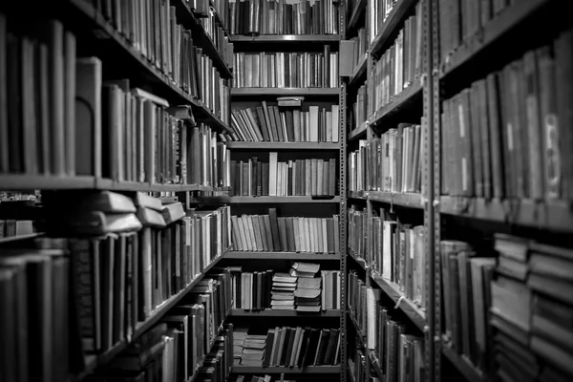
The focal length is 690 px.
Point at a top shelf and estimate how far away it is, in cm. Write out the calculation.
Location: (286, 38)
Edges: (231, 38), (339, 38)
Apparent size = 339 - 231 = 108 px
Real size ~ 68.6 cm
Depth = focal length * real size / apparent size = 690 * 68.6 / 108 = 438.3 cm
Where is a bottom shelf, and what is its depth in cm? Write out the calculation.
Location: (286, 370)
Edges: (231, 369), (339, 370)
Apparent size = sqrt((339 - 231)**2 + (370 - 369)**2) = 108 px
Real size ~ 66.3 cm
Depth = focal length * real size / apparent size = 690 * 66.3 / 108 = 423.6 cm
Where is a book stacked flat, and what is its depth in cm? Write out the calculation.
Location: (307, 286)
Edges: (304, 263), (309, 311)
Apparent size = sqrt((309 - 304)**2 + (311 - 263)**2) = 48 px
Real size ~ 30.5 cm
Depth = focal length * real size / apparent size = 690 * 30.5 / 48 = 438.4 cm
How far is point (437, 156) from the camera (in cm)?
253.0
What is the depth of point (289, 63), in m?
4.355
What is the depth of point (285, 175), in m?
4.338
